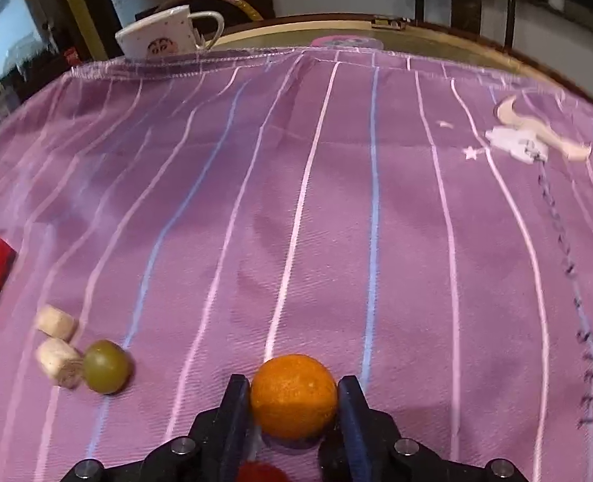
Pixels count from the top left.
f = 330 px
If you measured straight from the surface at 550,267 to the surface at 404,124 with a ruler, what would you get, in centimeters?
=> Approximately 15.8 centimeters.
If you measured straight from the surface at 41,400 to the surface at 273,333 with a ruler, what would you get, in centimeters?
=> Approximately 15.3 centimeters.
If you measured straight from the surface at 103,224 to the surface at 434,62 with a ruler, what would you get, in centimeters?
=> Approximately 39.0 centimeters.
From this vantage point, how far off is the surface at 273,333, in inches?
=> Approximately 5.7 inches.
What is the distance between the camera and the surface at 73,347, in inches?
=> Approximately 6.0 inches.
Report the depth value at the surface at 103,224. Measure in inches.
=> Approximately 8.4 inches.
